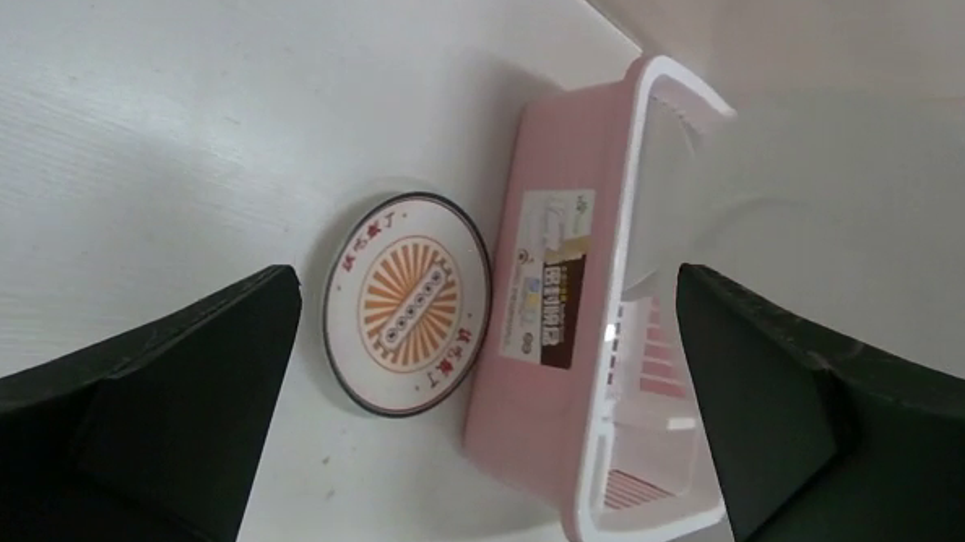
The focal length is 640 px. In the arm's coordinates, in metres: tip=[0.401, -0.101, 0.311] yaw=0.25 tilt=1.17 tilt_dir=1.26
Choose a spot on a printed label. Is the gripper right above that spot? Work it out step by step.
Printed label: pixel (553, 281)
Where the gripper would land: (71, 244)
Gap right in the picture ≈ 0.328 m
Gap up in the picture ≈ -0.044 m
Picture right, in the arm's axes = (cos(yaw), sin(yaw)) = (cos(0.25), sin(0.25)) = (0.969, 0.247)
Picture up, in the arm's axes = (-sin(yaw), cos(yaw)) = (-0.247, 0.969)
Move = gap right · picture right + gap up · picture up = 0.328 · (0.969, 0.247) + (-0.044) · (-0.247, 0.969) = (0.329, 0.038) m
Goal = tip + move = (0.401, -0.101) + (0.329, 0.038) = (0.730, -0.063) m
Distance to move = √(0.329² + 0.038²) = 0.331 m
Lined up (within 0.02 m)? 0.331 ≥ 0.02, so no
